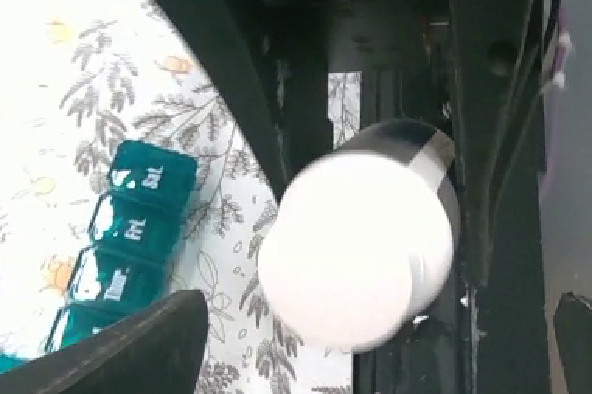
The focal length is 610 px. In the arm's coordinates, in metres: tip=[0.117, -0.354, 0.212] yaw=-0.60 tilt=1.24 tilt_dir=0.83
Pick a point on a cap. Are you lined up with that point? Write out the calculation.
Cap: at (358, 252)
Where the gripper would land, going straight down: (381, 307)
Error right in the picture ≈ -0.010 m
Error up in the picture ≈ 0.010 m
Picture right, in the arm's axes = (cos(yaw), sin(yaw)) = (cos(-0.60), sin(-0.60)) = (0.825, -0.565)
Picture up, in the arm's axes = (-sin(yaw), cos(yaw)) = (0.565, 0.825)
Move = error right · picture right + error up · picture up = -0.010 · (0.825, -0.565) + 0.010 · (0.565, 0.825) = (-0.003, 0.014) m
New position = tip + move = (0.117, -0.354) + (-0.003, 0.014) = (0.114, -0.340) m
Distance to move = √((-0.003)² + 0.014²) = 0.014 m
Lined up (within 0.02 m)? 0.014 < 0.02, so yes
